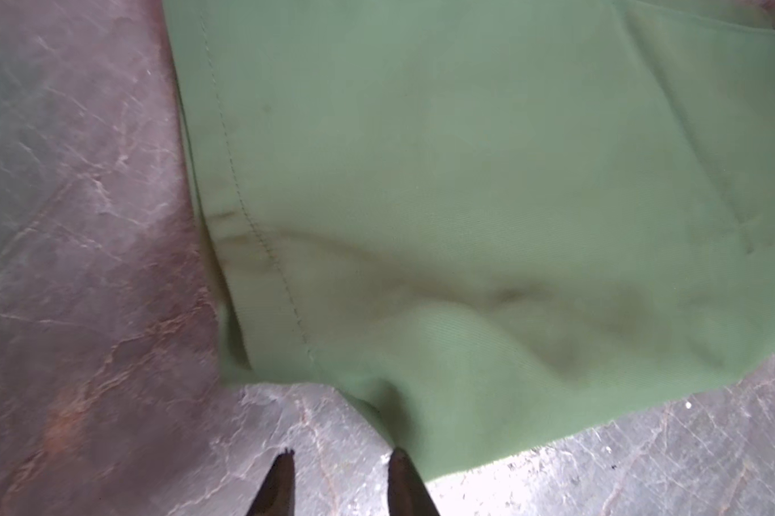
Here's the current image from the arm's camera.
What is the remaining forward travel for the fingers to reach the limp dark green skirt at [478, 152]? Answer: about 11.2 cm
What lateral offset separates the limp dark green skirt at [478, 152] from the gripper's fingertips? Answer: right by 6.2 cm
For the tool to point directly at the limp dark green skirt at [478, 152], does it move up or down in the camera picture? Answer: up
